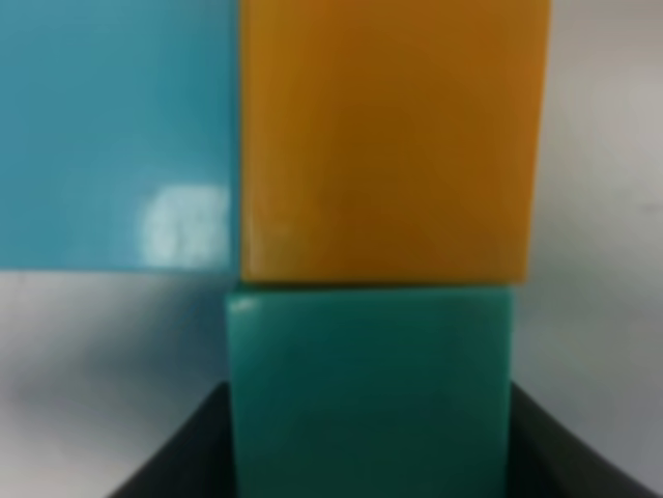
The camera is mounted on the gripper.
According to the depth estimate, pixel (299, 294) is 3.5 inches from the camera.
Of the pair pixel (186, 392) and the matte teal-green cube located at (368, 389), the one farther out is pixel (186, 392).
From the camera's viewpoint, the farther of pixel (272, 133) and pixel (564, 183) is pixel (564, 183).
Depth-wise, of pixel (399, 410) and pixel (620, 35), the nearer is pixel (399, 410).
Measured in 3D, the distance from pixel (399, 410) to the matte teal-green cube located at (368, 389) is 0.2 inches.
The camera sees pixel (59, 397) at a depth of 5.0 inches.
